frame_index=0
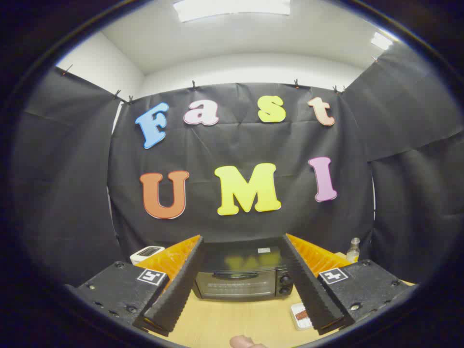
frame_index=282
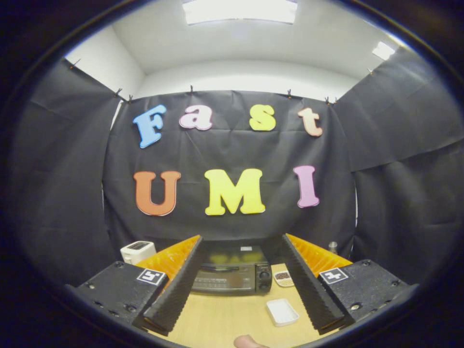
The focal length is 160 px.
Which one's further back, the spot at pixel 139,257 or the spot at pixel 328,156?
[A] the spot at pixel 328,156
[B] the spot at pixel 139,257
A
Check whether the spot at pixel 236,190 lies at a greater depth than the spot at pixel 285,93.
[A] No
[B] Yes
A
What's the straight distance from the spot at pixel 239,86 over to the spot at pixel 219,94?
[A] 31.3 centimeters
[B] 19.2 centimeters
A
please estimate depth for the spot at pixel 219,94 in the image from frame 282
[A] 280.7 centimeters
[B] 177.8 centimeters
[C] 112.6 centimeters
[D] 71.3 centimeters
C
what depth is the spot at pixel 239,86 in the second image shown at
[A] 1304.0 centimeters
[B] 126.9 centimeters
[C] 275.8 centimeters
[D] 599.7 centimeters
B
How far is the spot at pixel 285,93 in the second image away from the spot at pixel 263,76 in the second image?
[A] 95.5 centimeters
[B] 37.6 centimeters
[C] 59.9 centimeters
B
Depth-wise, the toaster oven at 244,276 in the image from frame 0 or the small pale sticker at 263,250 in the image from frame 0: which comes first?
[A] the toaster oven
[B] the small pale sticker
A
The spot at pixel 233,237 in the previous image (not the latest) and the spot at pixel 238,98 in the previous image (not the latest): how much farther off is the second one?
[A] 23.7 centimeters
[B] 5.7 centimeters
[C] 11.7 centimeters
A
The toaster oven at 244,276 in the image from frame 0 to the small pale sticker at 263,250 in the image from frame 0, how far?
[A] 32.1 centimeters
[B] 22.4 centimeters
B
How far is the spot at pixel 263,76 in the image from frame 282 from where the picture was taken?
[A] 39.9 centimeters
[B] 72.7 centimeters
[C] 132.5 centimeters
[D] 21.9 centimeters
C
